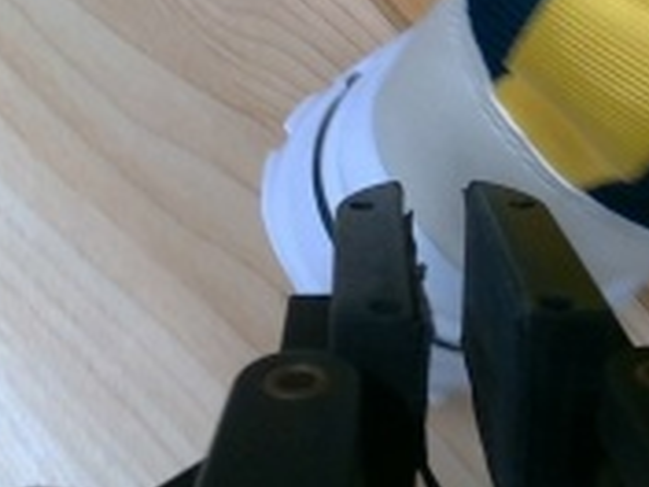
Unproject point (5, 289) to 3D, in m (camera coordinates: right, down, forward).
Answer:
(-0.074, 0.010, 0.191)

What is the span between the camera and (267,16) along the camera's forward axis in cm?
21.4

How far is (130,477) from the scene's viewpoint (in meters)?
0.18

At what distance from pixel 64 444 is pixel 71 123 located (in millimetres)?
77

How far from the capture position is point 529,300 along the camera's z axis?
0.246 feet

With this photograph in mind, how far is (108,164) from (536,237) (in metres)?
0.14

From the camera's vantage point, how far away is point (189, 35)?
210 millimetres

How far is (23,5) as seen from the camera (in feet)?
0.68

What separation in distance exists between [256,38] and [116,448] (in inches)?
4.23

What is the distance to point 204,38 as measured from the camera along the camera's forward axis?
0.689 ft

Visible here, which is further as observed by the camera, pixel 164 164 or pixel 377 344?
pixel 164 164

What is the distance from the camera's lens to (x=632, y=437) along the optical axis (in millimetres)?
65

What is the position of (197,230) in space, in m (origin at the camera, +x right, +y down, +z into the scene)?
(-0.031, -0.003, 0.199)

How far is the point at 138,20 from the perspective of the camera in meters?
0.21

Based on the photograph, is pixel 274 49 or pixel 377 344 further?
pixel 274 49

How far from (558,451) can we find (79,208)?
0.15 meters

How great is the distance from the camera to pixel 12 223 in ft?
0.64

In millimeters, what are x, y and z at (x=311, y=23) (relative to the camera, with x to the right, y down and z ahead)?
(-3, -60, 215)

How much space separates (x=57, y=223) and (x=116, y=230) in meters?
0.01

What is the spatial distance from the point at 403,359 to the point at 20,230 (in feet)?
0.47
